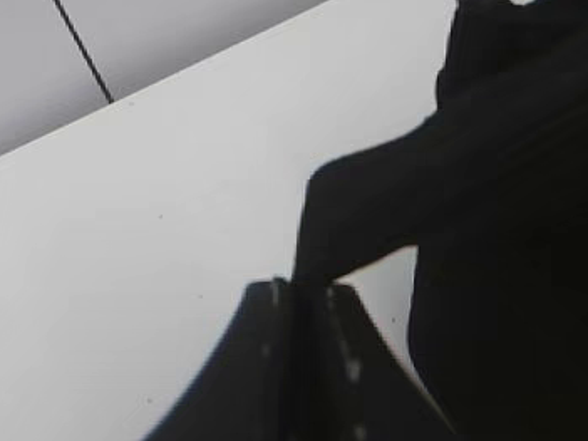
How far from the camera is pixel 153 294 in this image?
0.366 m

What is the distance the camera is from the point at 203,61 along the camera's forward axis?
44.7 centimetres

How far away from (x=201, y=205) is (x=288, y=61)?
0.323 ft

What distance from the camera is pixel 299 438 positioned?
0.376 ft

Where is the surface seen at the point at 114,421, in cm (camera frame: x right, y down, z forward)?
(-7.1, 7.8, 33.6)

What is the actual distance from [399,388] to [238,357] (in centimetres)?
1.9

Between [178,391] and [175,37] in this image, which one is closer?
[178,391]

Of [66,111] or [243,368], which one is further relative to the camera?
[66,111]

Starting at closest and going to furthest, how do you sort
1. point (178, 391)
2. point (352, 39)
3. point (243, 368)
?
1. point (243, 368)
2. point (178, 391)
3. point (352, 39)

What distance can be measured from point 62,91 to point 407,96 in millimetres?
188

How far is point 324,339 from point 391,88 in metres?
0.321

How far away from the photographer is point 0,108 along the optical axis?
435mm

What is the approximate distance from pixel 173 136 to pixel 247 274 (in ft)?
0.311

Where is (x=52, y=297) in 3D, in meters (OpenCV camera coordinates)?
(-0.108, 0.034, 0.376)

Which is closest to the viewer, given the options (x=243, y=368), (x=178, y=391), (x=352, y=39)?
(x=243, y=368)

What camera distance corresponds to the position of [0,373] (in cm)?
35.8

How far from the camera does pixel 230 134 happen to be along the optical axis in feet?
1.350

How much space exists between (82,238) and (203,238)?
0.195ft

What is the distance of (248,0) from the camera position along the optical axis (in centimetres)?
46.5

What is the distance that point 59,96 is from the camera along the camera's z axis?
1.463ft

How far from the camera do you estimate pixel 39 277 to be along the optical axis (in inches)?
15.08

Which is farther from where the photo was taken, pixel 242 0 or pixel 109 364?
pixel 242 0

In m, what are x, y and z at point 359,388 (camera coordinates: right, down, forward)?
(0.007, 0.018, 0.090)
